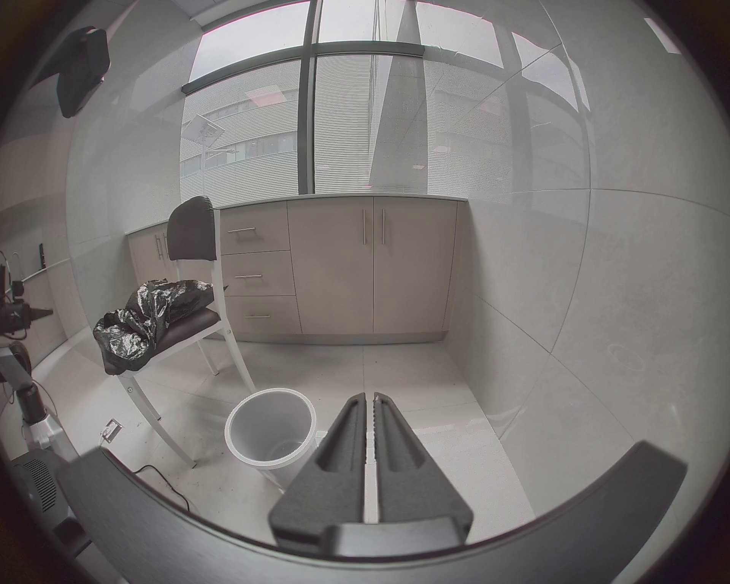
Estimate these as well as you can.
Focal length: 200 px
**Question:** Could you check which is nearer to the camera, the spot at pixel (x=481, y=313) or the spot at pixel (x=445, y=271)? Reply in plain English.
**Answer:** The closer one is the spot at pixel (x=481, y=313).

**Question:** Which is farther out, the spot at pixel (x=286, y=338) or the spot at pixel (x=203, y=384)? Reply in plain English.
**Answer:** The spot at pixel (x=286, y=338) is further away.

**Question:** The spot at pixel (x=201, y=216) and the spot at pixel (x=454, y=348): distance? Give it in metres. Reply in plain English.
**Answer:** Straight line: 1.166 metres.

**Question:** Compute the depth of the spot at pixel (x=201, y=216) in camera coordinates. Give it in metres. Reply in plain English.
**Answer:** 0.442 metres.

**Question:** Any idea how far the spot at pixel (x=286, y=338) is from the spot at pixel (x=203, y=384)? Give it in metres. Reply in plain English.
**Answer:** It comes to 0.519 metres.

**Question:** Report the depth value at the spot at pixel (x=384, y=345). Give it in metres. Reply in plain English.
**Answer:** Somewhere near 1.114 metres.

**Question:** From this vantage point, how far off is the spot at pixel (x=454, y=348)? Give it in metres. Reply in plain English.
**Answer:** Depth: 0.933 metres.

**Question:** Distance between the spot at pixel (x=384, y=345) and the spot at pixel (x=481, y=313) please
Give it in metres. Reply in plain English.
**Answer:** The distance is about 0.579 metres.

